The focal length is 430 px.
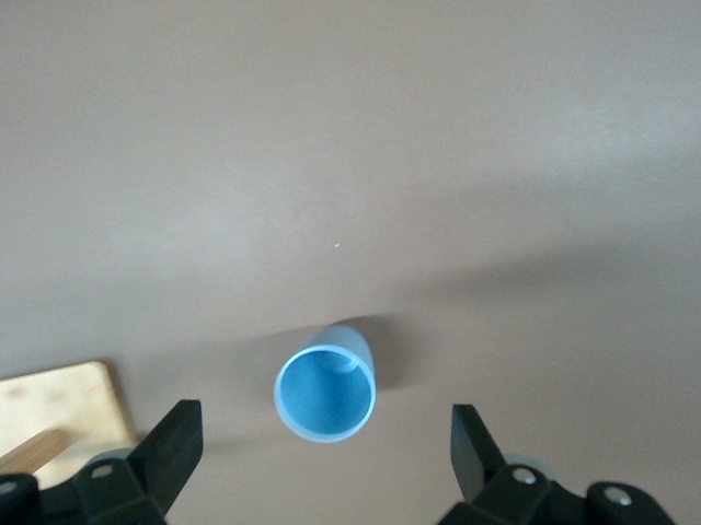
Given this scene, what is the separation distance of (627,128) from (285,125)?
0.317 meters

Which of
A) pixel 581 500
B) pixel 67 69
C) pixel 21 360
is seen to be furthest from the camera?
pixel 21 360

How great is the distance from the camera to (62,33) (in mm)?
410

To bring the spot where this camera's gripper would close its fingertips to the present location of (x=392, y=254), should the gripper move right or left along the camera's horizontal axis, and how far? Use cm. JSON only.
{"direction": "right", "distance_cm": 4.8}

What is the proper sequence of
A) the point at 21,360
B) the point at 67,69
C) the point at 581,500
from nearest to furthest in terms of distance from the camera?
the point at 581,500 → the point at 67,69 → the point at 21,360

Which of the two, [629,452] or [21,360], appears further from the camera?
[21,360]

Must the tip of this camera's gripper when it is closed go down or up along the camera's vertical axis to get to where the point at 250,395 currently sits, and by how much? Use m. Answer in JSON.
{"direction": "down", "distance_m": 0.074}

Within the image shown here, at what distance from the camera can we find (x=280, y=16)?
1.291ft

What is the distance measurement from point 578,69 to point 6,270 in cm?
60.8

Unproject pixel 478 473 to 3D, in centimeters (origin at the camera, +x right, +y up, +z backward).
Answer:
(3.4, -5.7, -11.7)

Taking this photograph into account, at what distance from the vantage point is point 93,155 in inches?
16.76

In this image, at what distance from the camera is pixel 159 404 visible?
1.507 ft

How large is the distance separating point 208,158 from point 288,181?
0.083 m

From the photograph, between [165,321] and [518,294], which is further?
[165,321]

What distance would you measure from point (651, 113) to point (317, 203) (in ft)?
1.042

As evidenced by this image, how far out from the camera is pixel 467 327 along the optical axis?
422 millimetres

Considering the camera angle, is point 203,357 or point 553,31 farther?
point 203,357

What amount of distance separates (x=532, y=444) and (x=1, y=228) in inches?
23.59

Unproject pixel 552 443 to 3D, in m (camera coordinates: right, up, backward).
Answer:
(0.204, -0.181, -0.432)

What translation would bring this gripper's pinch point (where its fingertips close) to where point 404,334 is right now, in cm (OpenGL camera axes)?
(6.1, -0.5, -26.4)

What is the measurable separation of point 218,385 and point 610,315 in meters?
0.404

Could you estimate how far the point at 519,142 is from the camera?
39.4 cm

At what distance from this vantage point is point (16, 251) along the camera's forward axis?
446 mm

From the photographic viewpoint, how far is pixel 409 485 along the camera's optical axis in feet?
1.478

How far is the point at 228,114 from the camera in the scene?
0.410 metres

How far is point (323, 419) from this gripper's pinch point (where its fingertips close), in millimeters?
206

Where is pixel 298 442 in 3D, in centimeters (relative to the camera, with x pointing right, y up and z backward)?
(-5.9, -18.8, -45.4)
